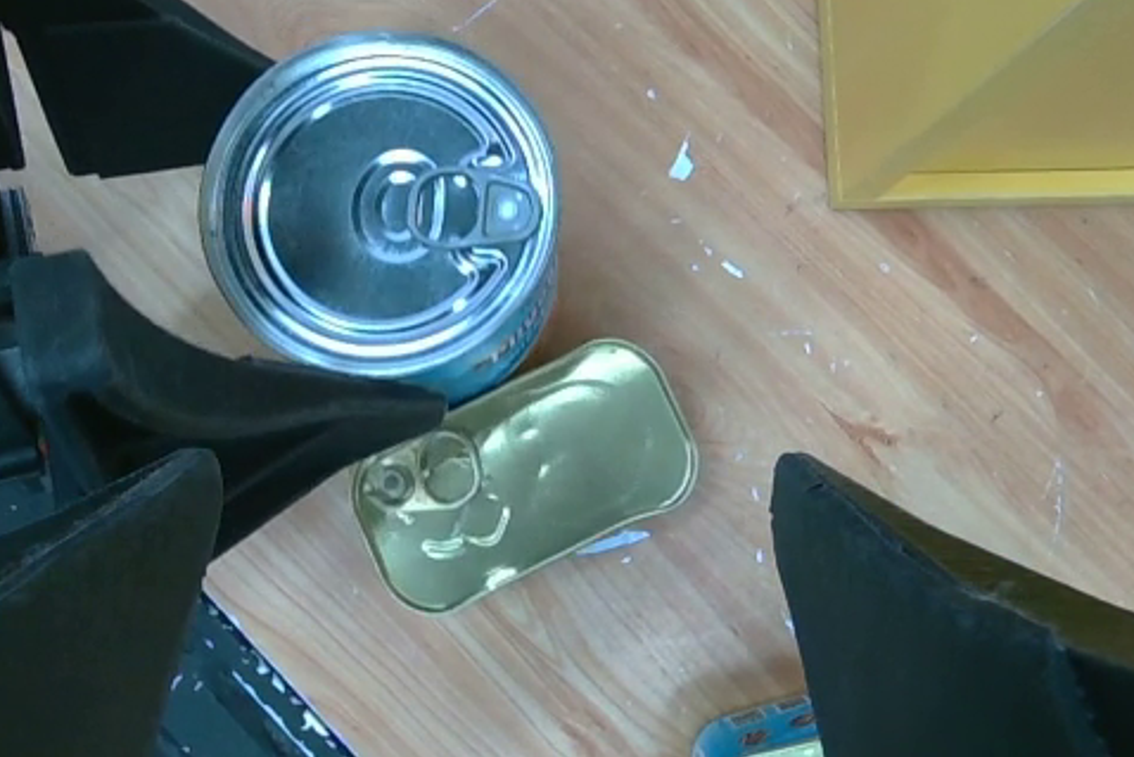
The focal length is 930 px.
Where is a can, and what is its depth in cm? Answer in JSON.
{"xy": [383, 174], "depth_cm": 22.1}
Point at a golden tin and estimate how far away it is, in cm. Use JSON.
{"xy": [577, 452], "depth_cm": 27.5}
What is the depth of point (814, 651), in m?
0.13
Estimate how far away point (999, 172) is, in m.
0.32
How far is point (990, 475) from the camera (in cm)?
32.0
